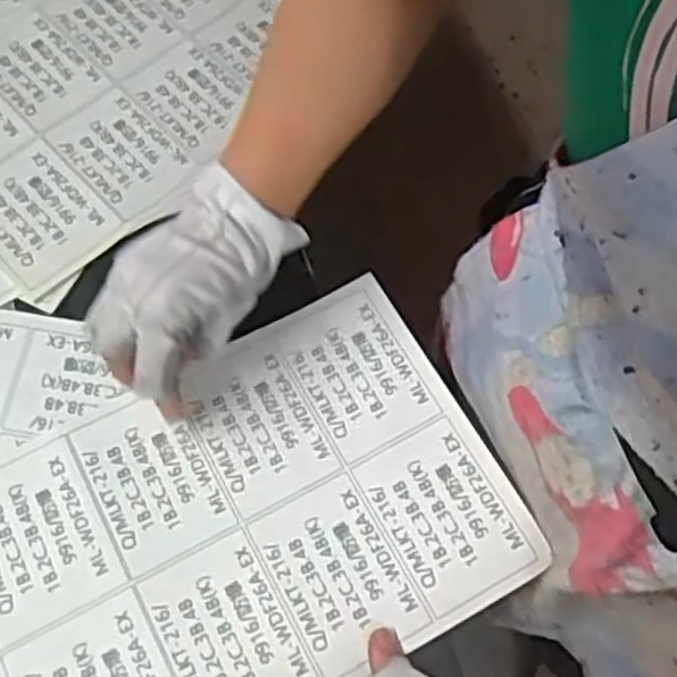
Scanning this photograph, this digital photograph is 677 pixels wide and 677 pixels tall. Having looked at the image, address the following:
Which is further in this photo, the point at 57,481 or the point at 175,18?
the point at 175,18

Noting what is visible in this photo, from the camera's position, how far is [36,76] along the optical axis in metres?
0.603

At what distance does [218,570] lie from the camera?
473 mm

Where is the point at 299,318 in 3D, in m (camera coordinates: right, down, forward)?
(-0.026, -0.013, 0.539)

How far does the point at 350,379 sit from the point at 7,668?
25.2 cm

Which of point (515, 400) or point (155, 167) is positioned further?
point (155, 167)

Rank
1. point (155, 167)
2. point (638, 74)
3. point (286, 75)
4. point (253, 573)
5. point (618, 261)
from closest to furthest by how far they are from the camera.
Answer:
point (638, 74), point (618, 261), point (286, 75), point (253, 573), point (155, 167)

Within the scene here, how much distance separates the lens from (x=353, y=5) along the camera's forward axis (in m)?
0.396

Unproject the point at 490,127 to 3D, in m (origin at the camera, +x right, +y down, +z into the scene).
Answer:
(0.141, -0.198, 0.794)

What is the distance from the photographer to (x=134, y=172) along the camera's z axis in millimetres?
576

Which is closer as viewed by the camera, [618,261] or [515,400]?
[618,261]

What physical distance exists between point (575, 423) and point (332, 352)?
171 mm

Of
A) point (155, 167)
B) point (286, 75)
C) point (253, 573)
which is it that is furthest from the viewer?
point (155, 167)

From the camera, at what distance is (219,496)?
0.490 m

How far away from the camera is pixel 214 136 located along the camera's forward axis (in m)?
0.591

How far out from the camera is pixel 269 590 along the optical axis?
47.1 cm

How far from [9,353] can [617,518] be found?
1.190 feet

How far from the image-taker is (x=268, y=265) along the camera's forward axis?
47.9 cm

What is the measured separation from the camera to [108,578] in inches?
18.32

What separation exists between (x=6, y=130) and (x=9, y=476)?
0.251 metres

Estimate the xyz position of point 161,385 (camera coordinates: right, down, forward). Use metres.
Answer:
(-0.098, 0.026, 0.458)

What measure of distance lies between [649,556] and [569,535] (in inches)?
2.09

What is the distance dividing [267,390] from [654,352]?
0.279 metres
